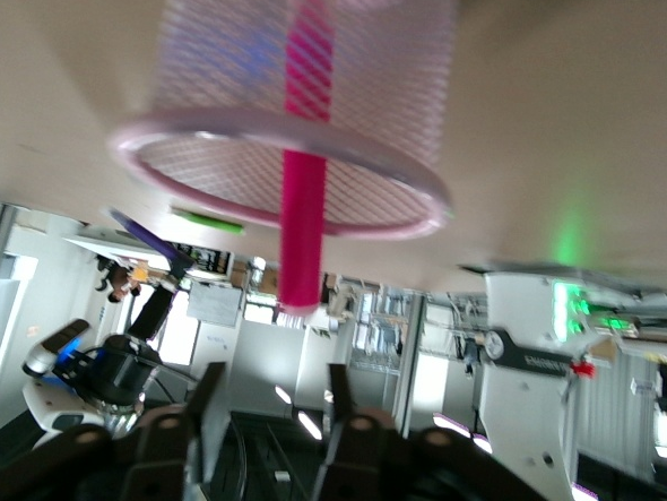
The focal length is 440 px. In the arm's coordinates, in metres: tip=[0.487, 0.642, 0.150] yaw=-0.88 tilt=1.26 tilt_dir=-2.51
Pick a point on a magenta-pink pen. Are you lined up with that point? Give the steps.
Magenta-pink pen: pixel (305, 184)
Going straight down, the gripper lands at: (348, 31)
Offset right in the image ≈ -0.002 m
Offset up in the image ≈ 0.051 m (measured parallel to the ground, though from here the point appears below the landing spot)
Image right, in the arm's axes = (cos(yaw), sin(yaw)) = (cos(-0.88), sin(-0.88)) = (0.637, -0.771)
Image up, in the arm's axes = (-sin(yaw), cos(yaw)) = (0.771, 0.637)
Move = offset right × image right + offset up × image up = -0.002 × (0.637, -0.771) + 0.051 × (0.771, 0.637) = (0.038, 0.034) m
New position = tip + move = (0.487, 0.642) + (0.038, 0.034) = (0.525, 0.676) m
Distance to move = √(0.038² + 0.034²) = 0.051 m
Lined up (within 0.02 m)? 0.051 ≥ 0.02, so no
